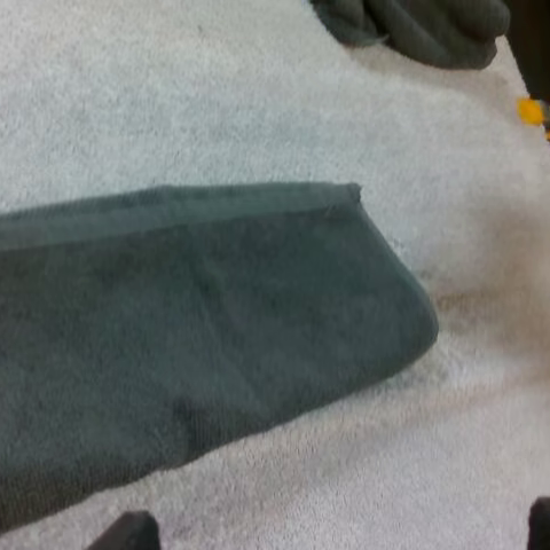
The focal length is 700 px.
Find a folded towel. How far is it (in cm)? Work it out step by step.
Pixel: (165, 332)
Edge pixels: (111, 196), (206, 452)
Span in pixels = √((206 - 111)² + (452 - 196)²) = 273 px
Real span ≈ 13.8 cm
Depth = focal length · real span / span in pixels = 700 · 13.8 / 273 = 35.4 cm
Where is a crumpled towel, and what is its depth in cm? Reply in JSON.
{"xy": [416, 23], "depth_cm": 57.2}
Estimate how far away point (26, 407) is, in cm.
27.3
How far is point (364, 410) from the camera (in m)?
0.412
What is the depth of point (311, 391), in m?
0.371
